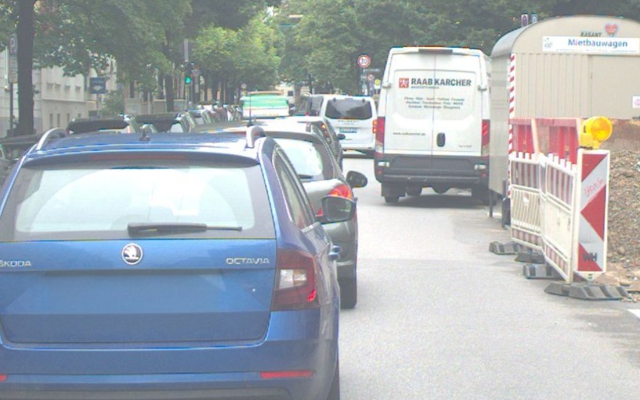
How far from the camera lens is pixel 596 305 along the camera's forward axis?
20130 mm

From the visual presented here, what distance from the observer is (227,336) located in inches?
393

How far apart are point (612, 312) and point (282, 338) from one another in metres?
9.74

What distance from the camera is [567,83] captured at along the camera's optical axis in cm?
3241

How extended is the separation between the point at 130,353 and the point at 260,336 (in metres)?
0.54

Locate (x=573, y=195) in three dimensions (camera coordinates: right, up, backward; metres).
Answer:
(2.37, 0.04, -22.49)

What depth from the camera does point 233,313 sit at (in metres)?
9.99

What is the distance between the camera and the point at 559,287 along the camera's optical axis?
70.5 feet

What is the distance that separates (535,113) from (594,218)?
11.8 metres

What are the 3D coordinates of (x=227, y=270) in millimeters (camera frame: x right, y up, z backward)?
(-384, -288, -9945)

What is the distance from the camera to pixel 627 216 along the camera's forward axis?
20306 millimetres

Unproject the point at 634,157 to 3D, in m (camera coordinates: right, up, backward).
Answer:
(3.17, 0.42, -24.21)

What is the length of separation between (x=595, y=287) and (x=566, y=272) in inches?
85.7

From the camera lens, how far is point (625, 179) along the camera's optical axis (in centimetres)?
2045

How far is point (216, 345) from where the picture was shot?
9940mm

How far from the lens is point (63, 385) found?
32.5 ft
